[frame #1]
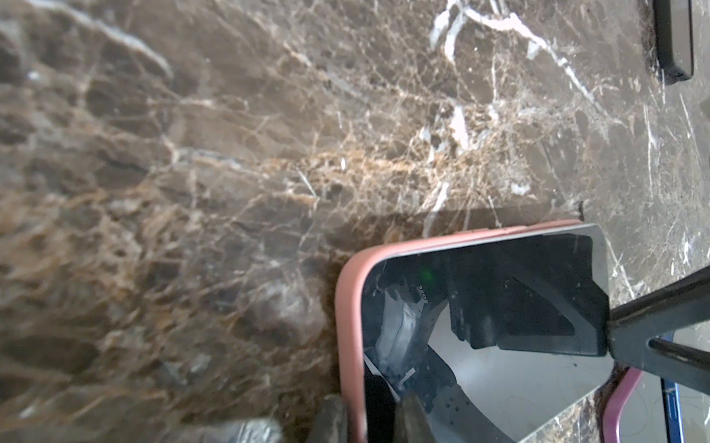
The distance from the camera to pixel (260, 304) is 0.089m.
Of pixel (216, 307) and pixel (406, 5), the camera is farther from pixel (406, 5).
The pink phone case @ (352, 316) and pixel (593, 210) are 0.180m apart.
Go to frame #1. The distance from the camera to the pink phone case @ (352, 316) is 0.094m.
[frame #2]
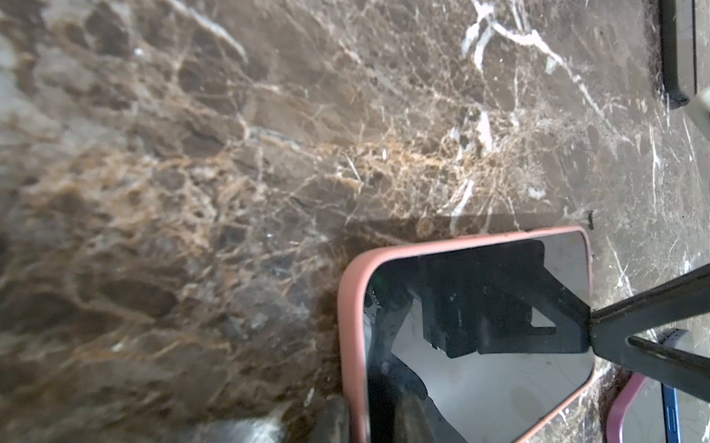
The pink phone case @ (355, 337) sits 0.091m from the camera.
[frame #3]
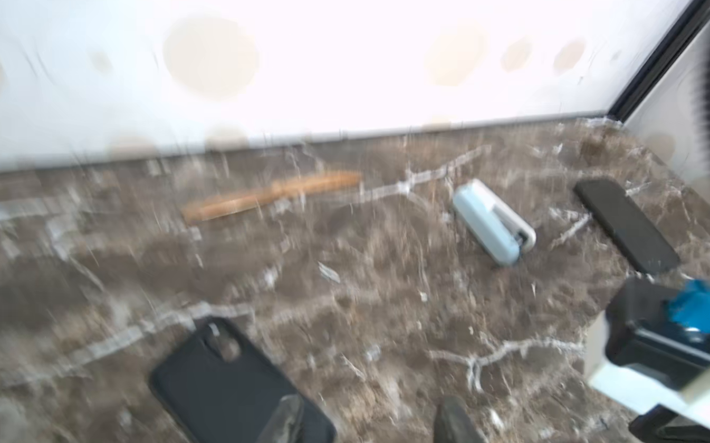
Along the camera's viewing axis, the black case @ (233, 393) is 0.296m out.
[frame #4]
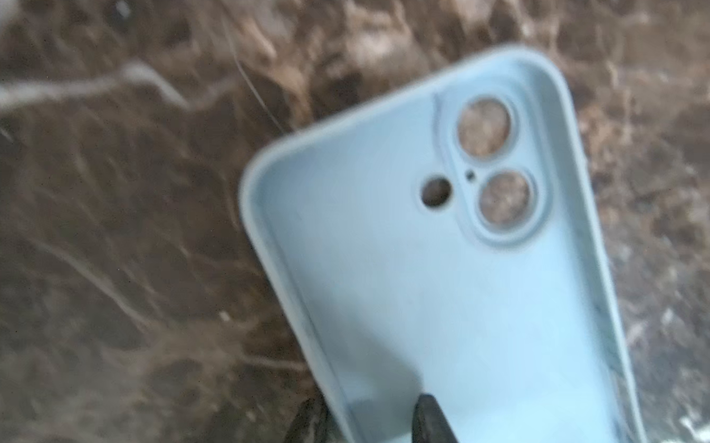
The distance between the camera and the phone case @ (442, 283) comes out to 0.094m.
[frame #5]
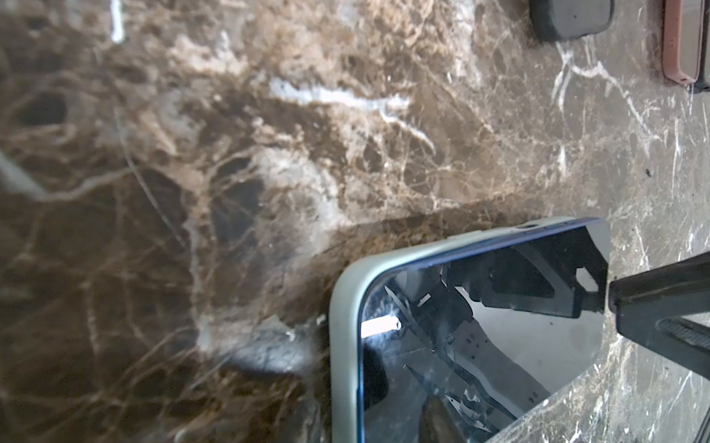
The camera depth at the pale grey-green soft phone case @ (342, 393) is 0.094m.
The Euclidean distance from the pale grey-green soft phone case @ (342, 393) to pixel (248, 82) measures 0.077m.
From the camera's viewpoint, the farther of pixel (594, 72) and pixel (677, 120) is pixel (677, 120).
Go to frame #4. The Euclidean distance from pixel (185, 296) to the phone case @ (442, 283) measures 0.066m.
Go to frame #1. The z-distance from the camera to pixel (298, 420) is 0.094m.
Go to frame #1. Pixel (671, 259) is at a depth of 0.286m.
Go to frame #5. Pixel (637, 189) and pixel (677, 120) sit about 0.123m from each other.
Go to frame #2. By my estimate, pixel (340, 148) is 0.104m from the camera.
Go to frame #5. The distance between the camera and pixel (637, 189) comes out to 0.256m.
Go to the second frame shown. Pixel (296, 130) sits 0.096m from the camera.
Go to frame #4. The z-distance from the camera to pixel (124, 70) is 0.080m.
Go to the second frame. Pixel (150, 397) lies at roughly 0.075m from the camera.
